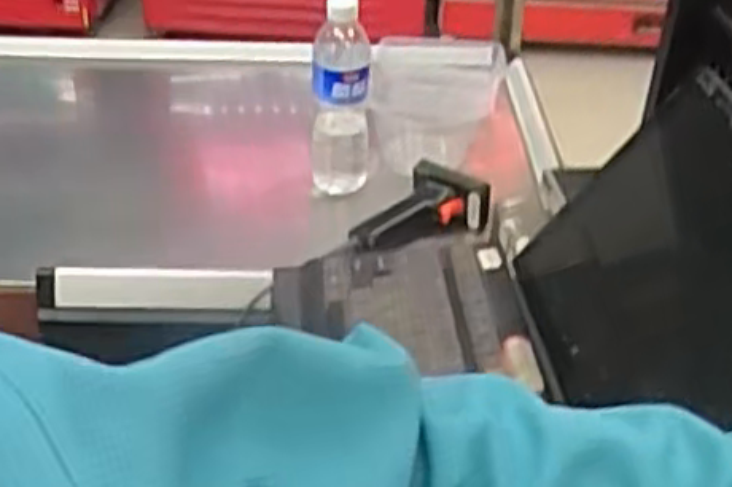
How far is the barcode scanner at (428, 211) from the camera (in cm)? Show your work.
Opposite edges: (348, 233), (491, 208)
True span ≈ 15.6 cm
Span in the image = √((491 - 348)² + (233 - 208)²) = 145 px
Focal length ≈ 1020 px
Depth = focal length · true span / span in the image = 1020 · 15.6 / 145 = 109.7 cm
